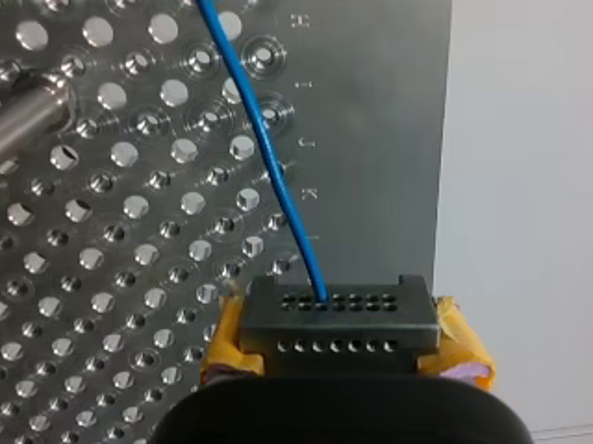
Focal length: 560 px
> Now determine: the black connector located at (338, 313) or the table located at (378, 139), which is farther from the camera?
It would be the table.
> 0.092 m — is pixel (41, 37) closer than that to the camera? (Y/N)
N
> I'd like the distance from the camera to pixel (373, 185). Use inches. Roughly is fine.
Its depth is about 8 in.
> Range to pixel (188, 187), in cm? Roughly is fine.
Depth: 20 cm.
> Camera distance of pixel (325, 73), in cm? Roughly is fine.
Approximately 19 cm.
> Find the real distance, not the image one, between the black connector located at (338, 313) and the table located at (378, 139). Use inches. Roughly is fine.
4 in or so.
